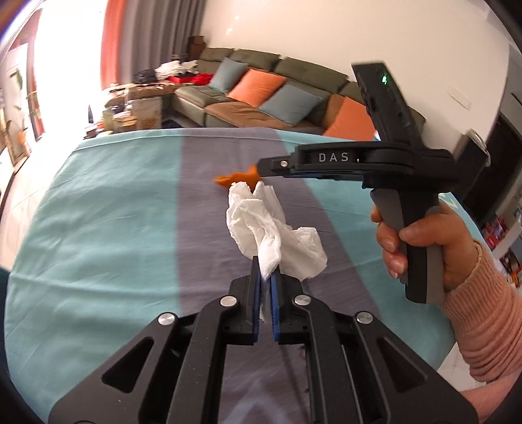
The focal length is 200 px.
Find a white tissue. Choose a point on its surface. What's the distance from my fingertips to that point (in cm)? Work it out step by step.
Where the fingertips would meet: pixel (263, 262), depth ≈ 13.1 cm
White tissue: pixel (256, 222), depth ≈ 11.9 cm
Ahead = object depth − fingertip depth = 11.9 − 13.1 = -1.2 cm
Right of the fingertips ≈ -0.4 cm
Down from the fingertips ≈ -2.7 cm
Distance = √(ahead² + right² + down²) = √((-1.2)² + (-0.4)² + (-2.7)²) = 3.0 cm
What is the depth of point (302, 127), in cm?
135.4
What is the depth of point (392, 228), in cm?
12.3
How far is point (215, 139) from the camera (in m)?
0.282
